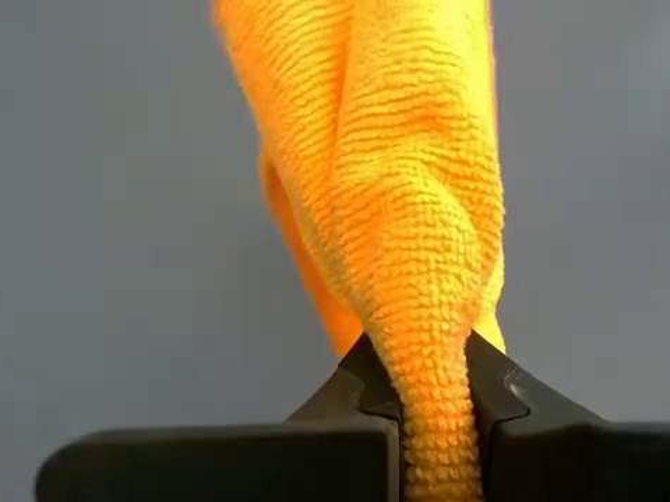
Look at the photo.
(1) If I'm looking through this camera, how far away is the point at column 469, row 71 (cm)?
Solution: 8.6 cm
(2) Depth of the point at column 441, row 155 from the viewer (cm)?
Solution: 8.3 cm
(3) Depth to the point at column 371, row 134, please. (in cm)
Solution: 8.6 cm
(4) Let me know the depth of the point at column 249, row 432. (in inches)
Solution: 1.4 in
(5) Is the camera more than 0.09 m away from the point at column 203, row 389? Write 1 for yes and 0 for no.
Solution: 1
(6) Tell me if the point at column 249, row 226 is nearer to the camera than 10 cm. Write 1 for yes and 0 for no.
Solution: 0
